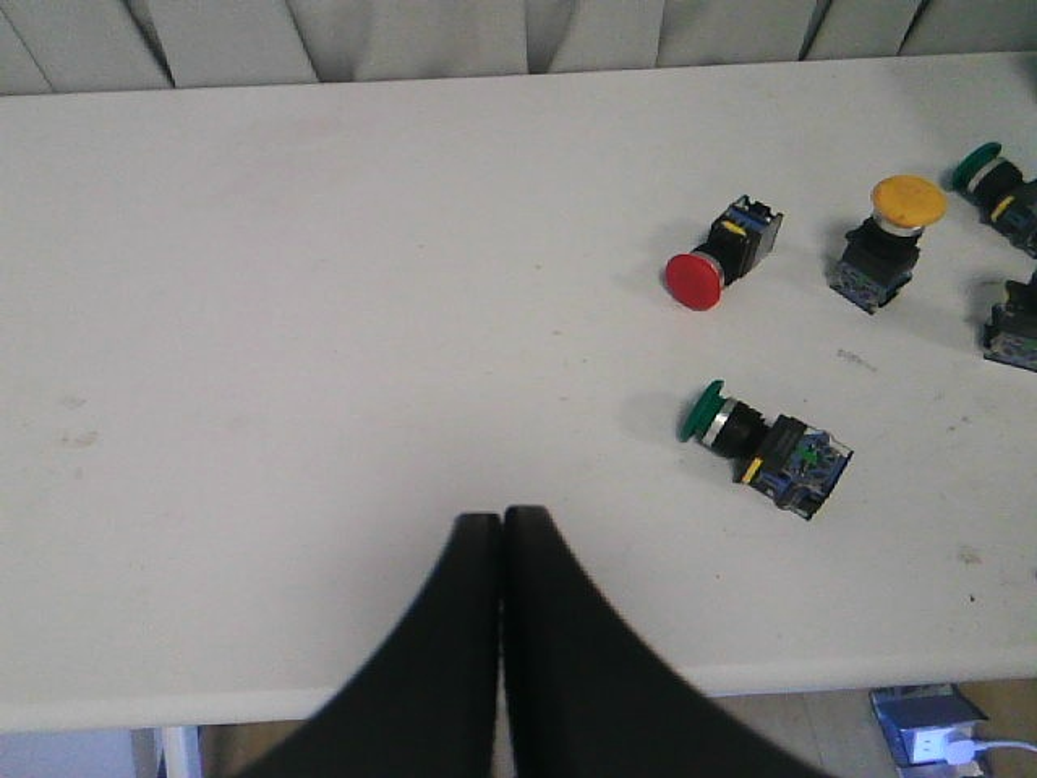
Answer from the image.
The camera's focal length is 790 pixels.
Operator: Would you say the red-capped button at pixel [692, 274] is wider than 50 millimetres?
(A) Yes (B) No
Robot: (B)
